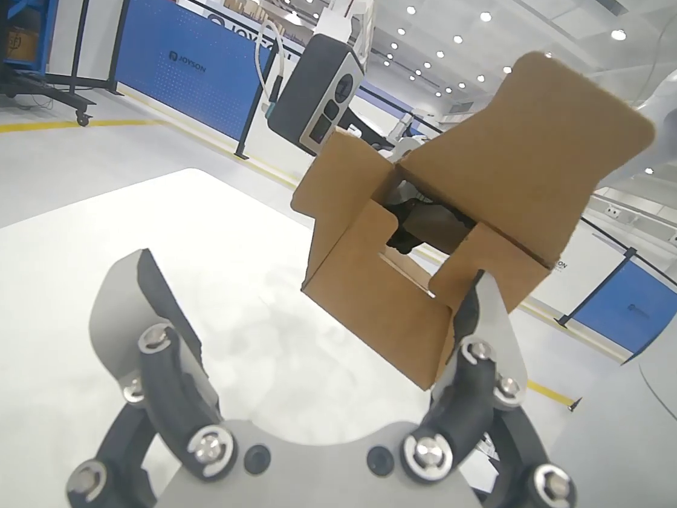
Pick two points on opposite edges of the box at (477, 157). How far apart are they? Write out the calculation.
Real size ≈ 12.4 cm
Opposite edges: (343, 323), (556, 61)
Size in pixels = √((556 - 343)² + (323 - 61)²) = 338 px
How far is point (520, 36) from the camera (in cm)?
435.0
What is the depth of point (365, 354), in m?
0.438
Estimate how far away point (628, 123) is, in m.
0.064
